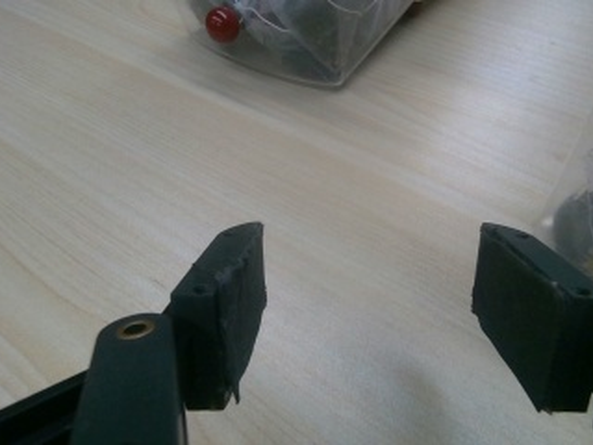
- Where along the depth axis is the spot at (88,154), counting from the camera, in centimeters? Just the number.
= 19.9
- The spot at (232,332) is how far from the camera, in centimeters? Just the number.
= 7.5
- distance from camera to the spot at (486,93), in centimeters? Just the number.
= 22.2
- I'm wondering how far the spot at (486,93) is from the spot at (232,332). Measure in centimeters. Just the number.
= 21.2
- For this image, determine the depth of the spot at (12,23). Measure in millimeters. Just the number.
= 284
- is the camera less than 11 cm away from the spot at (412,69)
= No.
